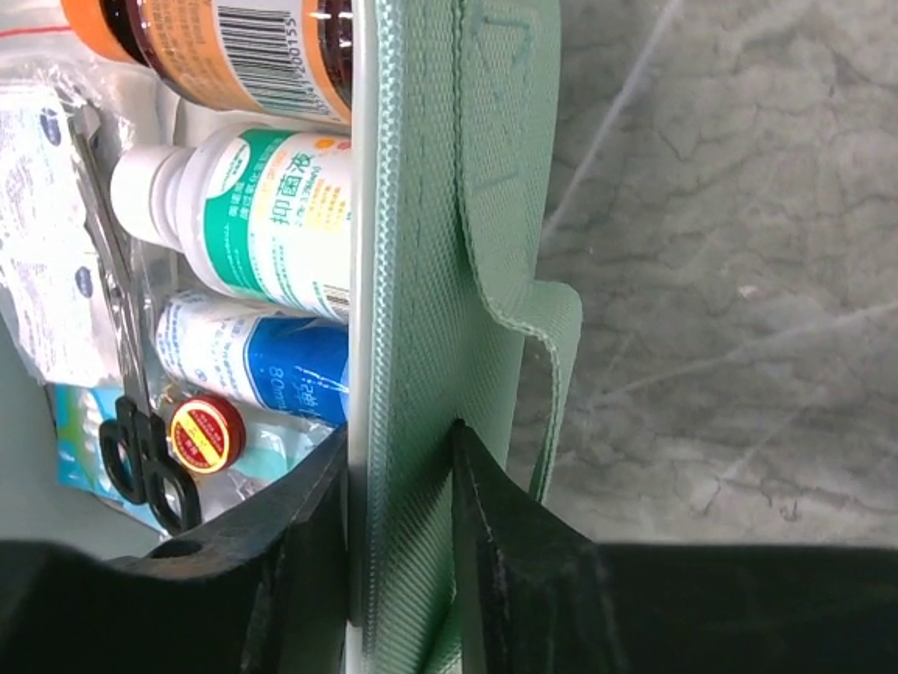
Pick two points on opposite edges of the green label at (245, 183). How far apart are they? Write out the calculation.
Actual span ≈ 3.7 cm
Edge pixels: (228, 283), (255, 130)
Span in pixels = √((255 - 228)² + (283 - 130)²) = 155 px
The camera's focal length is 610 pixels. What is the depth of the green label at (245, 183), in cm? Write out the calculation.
Depth = focal length · actual span / span in pixels = 610 · 3.7 / 155 = 14.6 cm
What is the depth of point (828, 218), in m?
0.130
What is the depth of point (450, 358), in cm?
12.1
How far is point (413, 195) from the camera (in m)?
0.096
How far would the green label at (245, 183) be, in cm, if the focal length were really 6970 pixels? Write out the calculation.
Depth = focal length · actual span / span in pixels = 6970 · 3.7 / 155 = 166.4 cm
